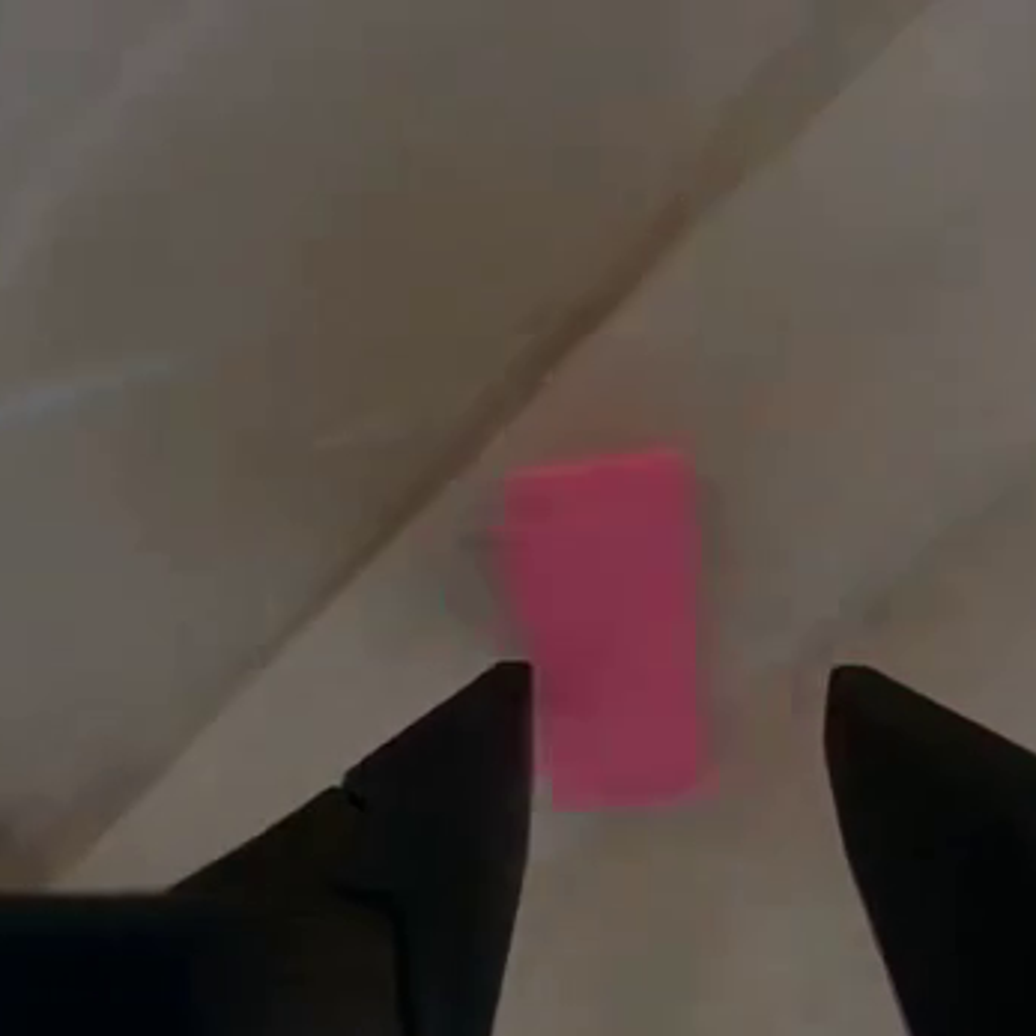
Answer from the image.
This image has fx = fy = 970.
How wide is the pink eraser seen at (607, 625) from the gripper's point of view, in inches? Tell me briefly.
For the pink eraser seen at (607, 625), the width is 0.8 inches.

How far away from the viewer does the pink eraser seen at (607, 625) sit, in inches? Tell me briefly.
The estimated depth of the pink eraser seen at (607, 625) from the camera is 4.5 inches.

